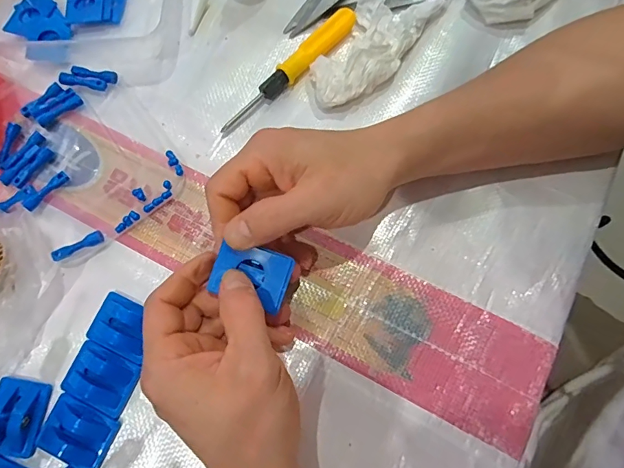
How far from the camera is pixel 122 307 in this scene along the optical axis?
0.275m

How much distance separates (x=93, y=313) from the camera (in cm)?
28.2

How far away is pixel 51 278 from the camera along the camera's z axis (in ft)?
0.944

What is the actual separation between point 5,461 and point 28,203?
0.168 m

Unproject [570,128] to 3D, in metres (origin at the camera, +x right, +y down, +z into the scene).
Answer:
(0.164, -0.069, 0.294)

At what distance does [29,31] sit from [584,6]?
1.525ft

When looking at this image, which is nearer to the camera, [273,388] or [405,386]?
[273,388]

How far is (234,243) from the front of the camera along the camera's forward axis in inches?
9.33

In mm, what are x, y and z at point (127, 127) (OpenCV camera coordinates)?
(-147, -84, 320)

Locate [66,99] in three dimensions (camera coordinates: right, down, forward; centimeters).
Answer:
(-19.6, -10.7, 31.5)

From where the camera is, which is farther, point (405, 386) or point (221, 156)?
point (221, 156)

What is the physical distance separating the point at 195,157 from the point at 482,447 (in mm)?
270

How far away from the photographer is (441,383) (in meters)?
0.286

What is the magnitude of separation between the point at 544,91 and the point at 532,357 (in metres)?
0.166

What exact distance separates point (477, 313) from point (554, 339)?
4.9cm

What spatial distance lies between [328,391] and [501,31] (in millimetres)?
312

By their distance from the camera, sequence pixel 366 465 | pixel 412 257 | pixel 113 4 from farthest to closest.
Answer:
pixel 113 4
pixel 412 257
pixel 366 465

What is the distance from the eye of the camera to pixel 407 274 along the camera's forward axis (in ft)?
0.994

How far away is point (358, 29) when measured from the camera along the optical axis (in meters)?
0.354

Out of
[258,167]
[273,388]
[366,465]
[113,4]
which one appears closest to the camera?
[273,388]

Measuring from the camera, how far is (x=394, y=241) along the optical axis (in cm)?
30.8

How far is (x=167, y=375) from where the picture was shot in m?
0.208

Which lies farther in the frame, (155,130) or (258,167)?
(155,130)
